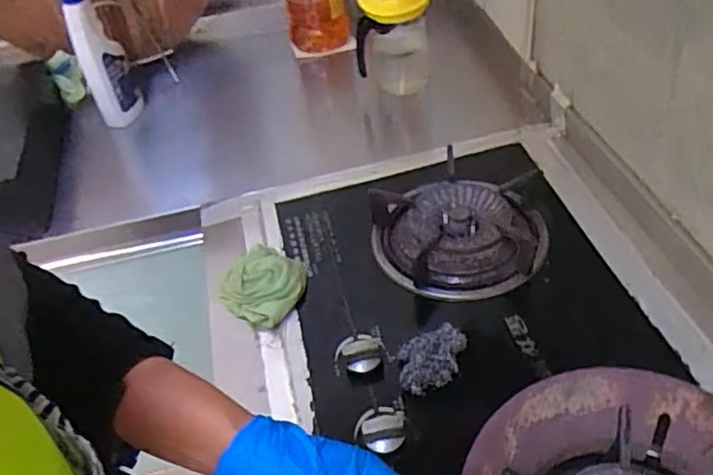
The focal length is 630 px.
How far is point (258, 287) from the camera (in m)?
0.700
